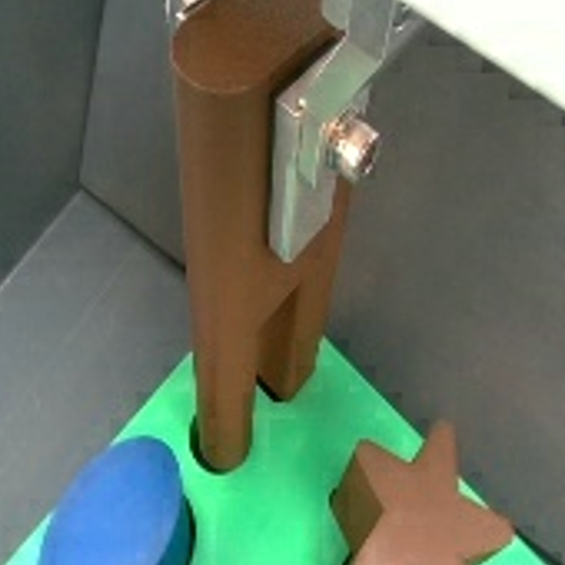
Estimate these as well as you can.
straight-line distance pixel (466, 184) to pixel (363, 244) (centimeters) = 5
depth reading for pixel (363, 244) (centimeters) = 28
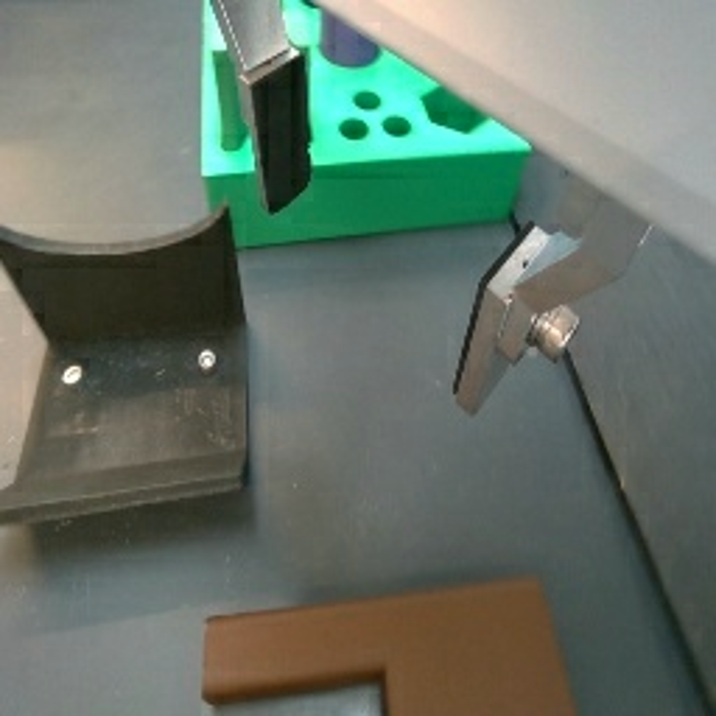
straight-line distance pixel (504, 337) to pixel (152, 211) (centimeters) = 30
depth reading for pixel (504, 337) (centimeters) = 11
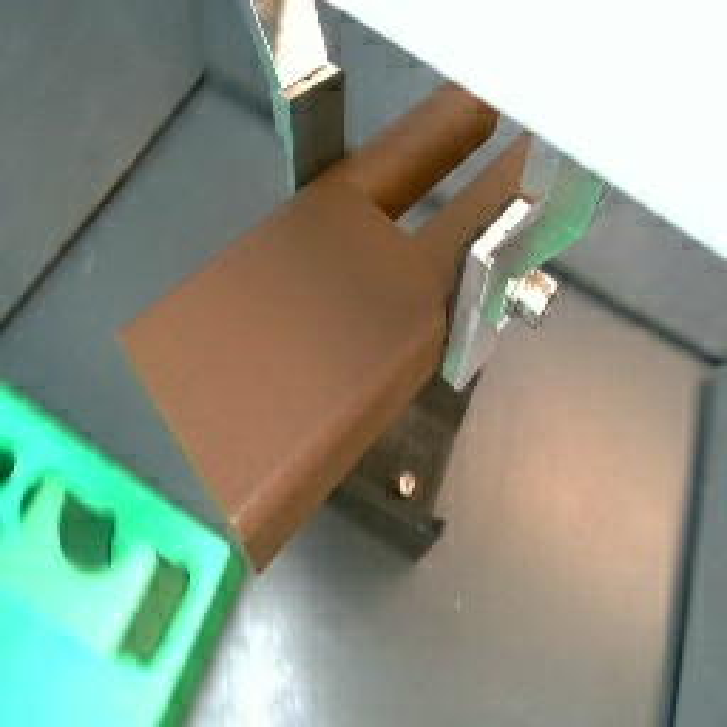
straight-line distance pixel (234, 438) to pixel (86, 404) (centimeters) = 26
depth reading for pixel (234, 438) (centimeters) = 11
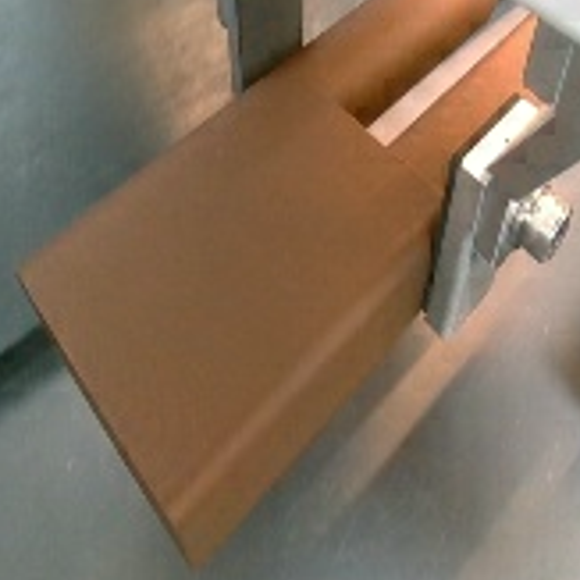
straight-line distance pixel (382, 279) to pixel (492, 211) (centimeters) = 3
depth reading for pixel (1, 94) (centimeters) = 18
